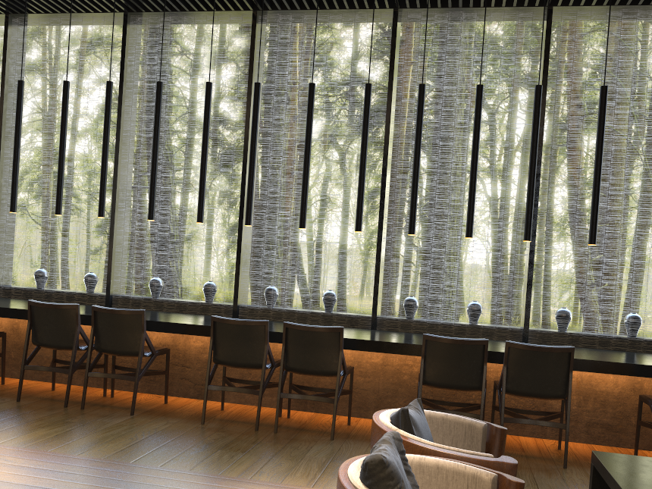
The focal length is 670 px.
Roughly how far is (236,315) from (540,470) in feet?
12.2

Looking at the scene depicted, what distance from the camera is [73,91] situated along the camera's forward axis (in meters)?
22.2

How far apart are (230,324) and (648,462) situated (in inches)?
122

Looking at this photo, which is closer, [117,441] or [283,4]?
[117,441]

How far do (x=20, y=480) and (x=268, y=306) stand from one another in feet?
12.6

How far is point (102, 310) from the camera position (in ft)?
17.2

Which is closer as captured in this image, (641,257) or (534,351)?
(534,351)

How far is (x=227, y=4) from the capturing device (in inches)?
288

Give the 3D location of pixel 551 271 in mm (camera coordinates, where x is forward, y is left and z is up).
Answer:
(18970, -6341, -757)

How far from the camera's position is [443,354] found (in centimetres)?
477

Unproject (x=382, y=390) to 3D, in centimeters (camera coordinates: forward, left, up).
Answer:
(561, -48, -124)

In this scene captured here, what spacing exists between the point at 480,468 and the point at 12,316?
16.1 feet

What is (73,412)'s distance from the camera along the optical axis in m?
5.08

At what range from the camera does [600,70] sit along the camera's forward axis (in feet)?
21.8

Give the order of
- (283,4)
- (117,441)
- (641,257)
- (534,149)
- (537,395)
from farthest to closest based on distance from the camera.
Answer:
(641,257)
(283,4)
(534,149)
(537,395)
(117,441)

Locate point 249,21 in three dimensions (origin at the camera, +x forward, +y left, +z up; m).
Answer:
(7.35, 0.82, 2.39)

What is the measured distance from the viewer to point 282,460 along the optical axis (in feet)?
13.8

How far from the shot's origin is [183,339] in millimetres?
5977

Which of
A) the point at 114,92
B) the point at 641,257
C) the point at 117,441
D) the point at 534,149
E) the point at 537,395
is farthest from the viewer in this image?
the point at 114,92

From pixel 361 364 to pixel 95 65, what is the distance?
19.4 meters

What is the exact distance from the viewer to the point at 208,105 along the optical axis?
6067 millimetres

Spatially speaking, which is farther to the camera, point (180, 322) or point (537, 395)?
point (180, 322)

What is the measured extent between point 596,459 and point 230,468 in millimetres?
2106
